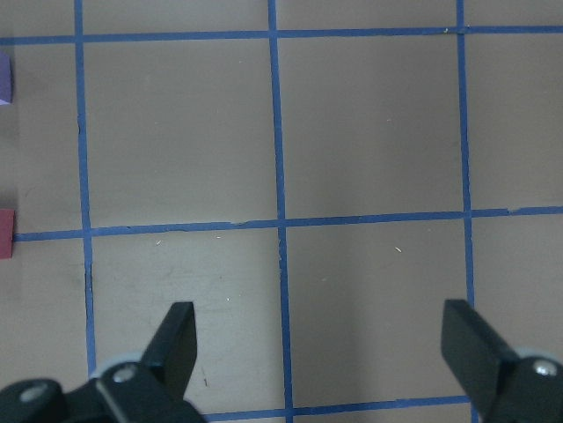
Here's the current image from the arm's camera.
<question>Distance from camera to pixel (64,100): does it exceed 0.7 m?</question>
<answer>No.</answer>
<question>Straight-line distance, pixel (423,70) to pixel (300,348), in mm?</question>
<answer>Best guess: 387 mm.</answer>
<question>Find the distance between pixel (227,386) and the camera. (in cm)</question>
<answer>51.3 cm.</answer>
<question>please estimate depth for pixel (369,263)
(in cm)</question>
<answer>Roughly 52.3 cm.</answer>
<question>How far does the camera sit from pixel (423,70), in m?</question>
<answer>I'd say 0.527 m.</answer>
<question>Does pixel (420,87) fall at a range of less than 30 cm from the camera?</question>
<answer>No.</answer>
